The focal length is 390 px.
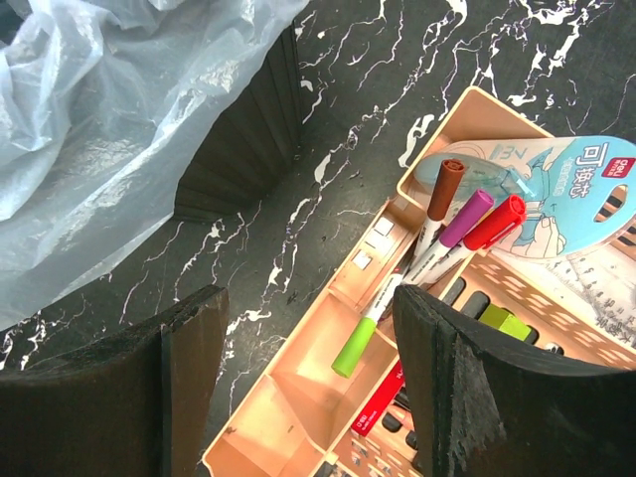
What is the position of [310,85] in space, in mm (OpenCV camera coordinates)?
(-7, -139, 346)

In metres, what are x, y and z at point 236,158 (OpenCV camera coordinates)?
(-0.044, -0.044, 0.207)

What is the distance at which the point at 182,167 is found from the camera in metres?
0.08

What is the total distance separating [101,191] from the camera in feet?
0.25

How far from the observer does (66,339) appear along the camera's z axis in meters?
0.35

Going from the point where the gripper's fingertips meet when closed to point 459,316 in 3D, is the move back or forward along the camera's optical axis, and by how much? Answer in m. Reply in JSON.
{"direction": "back", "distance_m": 0.041}

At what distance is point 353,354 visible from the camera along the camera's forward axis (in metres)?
0.23

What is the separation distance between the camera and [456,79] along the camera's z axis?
337 millimetres

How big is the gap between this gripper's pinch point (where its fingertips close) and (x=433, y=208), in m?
0.11

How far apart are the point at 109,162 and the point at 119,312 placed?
31.4cm

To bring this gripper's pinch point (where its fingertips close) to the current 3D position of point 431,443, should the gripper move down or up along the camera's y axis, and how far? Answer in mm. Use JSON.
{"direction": "down", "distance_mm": 37}

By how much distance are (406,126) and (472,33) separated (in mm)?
100

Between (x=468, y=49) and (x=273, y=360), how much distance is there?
308mm

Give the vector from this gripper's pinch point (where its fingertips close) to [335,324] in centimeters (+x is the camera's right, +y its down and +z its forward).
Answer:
(2.1, 4.8, 15.8)

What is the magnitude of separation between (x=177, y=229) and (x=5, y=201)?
0.924 ft

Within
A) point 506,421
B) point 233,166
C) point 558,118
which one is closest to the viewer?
point 506,421

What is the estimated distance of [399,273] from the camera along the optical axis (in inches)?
10.90

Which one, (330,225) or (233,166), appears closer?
(233,166)

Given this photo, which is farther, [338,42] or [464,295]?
[338,42]

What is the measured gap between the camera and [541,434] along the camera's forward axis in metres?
0.06

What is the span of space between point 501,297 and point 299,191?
191 mm

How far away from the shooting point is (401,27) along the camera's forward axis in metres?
0.34

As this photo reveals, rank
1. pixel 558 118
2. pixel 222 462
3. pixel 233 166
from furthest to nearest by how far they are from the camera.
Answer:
pixel 558 118 → pixel 222 462 → pixel 233 166

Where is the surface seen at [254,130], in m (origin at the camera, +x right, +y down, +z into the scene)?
(-0.032, -0.057, 0.199)

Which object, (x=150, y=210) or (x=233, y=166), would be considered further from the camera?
(x=233, y=166)

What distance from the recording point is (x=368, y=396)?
0.25 m

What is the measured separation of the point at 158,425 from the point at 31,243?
0.143 feet
